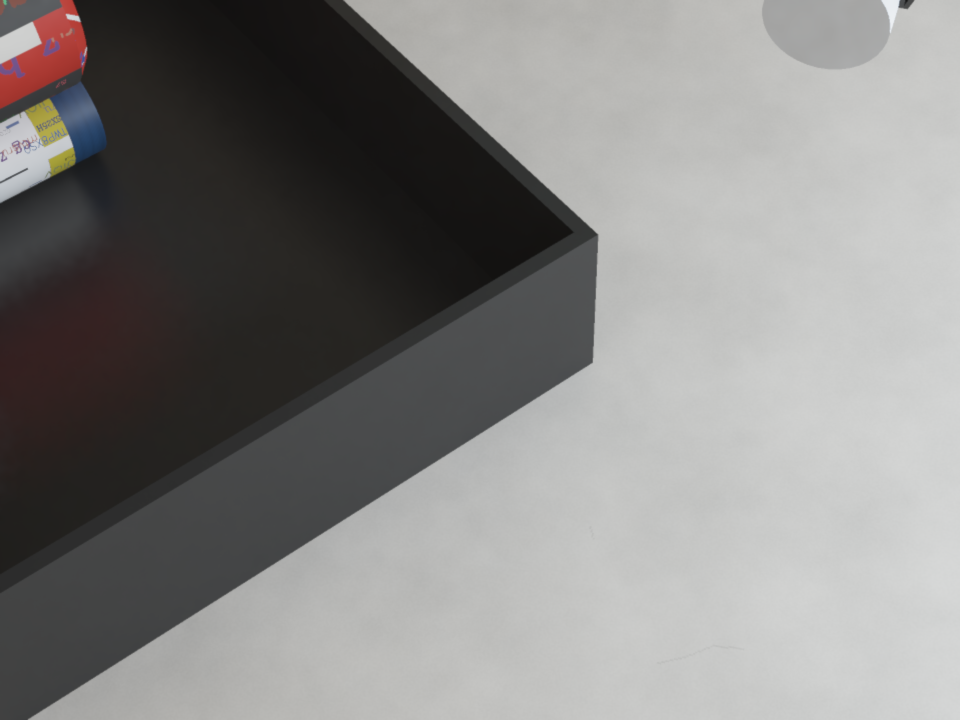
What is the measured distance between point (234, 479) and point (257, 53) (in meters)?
0.278

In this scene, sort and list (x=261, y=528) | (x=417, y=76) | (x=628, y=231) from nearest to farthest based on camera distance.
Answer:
1. (x=261, y=528)
2. (x=417, y=76)
3. (x=628, y=231)

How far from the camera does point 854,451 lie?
684 millimetres

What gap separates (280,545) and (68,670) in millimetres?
86

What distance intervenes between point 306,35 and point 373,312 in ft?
0.422

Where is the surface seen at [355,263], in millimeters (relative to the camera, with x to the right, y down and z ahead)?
(-51, -39, 743)

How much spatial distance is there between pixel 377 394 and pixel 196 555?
83mm

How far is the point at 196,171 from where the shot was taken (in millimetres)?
777

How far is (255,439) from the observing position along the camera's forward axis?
602mm

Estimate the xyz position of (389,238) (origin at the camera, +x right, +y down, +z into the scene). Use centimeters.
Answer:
(-3.7, -5.0, 75.1)

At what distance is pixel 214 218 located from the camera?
2.494 feet

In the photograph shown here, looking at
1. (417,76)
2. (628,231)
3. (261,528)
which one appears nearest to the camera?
(261,528)

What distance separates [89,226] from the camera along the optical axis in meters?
0.759

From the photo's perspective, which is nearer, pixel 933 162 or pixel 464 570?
pixel 464 570

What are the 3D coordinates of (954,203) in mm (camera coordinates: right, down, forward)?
(198, -65, 760)

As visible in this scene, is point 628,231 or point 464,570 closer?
point 464,570

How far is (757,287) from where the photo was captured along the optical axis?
0.734 metres

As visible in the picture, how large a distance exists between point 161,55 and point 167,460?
0.734 ft

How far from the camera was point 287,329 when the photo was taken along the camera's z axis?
723 millimetres

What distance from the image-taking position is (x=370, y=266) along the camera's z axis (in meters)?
0.742

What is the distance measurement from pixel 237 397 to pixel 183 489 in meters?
0.112

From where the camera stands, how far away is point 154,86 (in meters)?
0.810
